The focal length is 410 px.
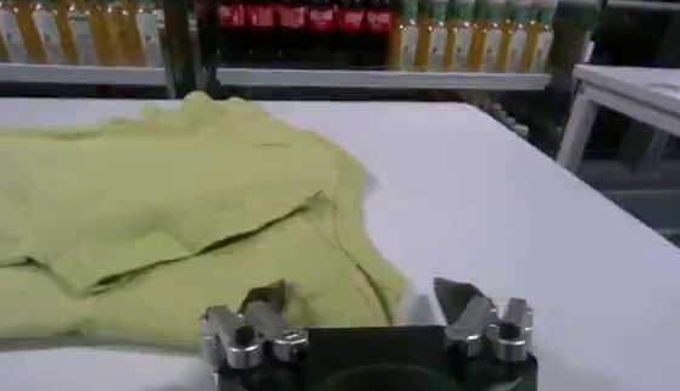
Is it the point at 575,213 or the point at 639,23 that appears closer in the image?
the point at 575,213

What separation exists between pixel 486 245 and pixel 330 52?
0.862 meters

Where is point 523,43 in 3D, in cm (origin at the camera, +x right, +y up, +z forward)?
(48.9, 40.5, 106.4)

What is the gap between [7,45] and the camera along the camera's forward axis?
950 millimetres

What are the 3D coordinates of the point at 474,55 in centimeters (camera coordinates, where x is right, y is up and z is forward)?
(35.8, 37.2, 106.9)

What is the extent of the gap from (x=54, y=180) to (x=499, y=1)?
1050 mm

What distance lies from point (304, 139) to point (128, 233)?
202 millimetres

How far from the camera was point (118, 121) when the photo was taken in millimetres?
455

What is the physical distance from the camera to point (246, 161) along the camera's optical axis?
38.1cm

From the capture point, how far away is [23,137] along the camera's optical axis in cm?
40.9

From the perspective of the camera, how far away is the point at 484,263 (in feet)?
0.885

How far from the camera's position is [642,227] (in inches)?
12.66

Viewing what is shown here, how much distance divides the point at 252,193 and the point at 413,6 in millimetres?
859

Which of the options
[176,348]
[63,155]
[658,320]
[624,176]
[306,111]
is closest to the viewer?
[176,348]

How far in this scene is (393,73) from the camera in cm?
104.6

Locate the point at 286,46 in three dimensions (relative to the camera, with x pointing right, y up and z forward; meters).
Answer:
(-0.132, 0.371, 1.026)

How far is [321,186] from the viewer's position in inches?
13.24

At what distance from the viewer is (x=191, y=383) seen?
18.2 centimetres

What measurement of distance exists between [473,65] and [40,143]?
3.241ft

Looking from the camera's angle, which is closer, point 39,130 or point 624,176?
point 39,130

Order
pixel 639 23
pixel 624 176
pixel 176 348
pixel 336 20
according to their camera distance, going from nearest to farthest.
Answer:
pixel 176 348
pixel 336 20
pixel 639 23
pixel 624 176

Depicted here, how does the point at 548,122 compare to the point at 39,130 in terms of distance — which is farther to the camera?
the point at 548,122

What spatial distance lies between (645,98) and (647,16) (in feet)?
4.924
